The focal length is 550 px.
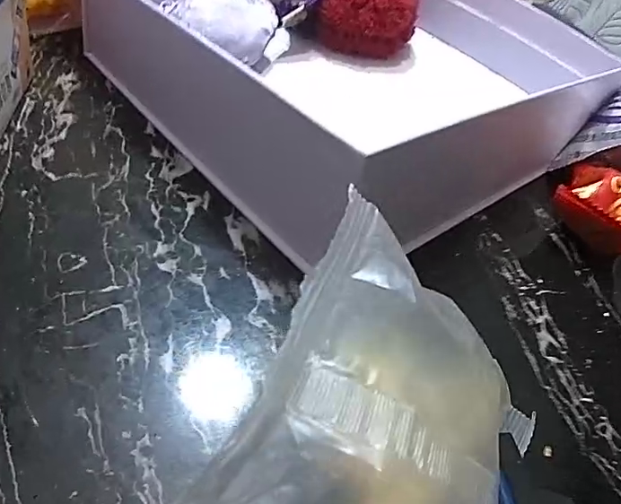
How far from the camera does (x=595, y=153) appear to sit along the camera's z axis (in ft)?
0.802

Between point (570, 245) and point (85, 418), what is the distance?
0.208m

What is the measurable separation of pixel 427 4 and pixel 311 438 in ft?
1.159

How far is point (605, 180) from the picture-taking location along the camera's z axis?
0.218 meters

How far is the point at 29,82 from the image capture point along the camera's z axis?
0.852ft

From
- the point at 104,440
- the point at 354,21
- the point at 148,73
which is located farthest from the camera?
the point at 354,21

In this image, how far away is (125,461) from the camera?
5.42 inches

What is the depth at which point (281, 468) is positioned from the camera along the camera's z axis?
7.1 centimetres

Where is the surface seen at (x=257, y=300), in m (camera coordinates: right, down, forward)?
(-0.018, 0.016, 0.183)

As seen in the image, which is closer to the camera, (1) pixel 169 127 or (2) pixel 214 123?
(2) pixel 214 123

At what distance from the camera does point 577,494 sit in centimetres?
14.5

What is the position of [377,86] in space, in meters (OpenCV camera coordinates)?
(0.035, -0.092, 0.294)

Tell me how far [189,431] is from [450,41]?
12.23 inches

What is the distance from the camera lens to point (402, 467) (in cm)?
7.9

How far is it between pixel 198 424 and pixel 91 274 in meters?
0.069

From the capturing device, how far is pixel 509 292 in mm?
203

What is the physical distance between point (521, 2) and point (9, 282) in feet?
1.038

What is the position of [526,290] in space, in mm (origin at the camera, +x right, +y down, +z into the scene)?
(85, 14, 205)

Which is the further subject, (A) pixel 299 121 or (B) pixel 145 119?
(B) pixel 145 119

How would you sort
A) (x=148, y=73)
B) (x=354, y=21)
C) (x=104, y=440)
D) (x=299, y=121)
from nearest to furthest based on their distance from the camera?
(x=104, y=440)
(x=299, y=121)
(x=148, y=73)
(x=354, y=21)

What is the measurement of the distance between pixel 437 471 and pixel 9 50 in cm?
25.5

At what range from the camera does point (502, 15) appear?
317 mm

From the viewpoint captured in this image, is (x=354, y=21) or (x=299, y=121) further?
(x=354, y=21)
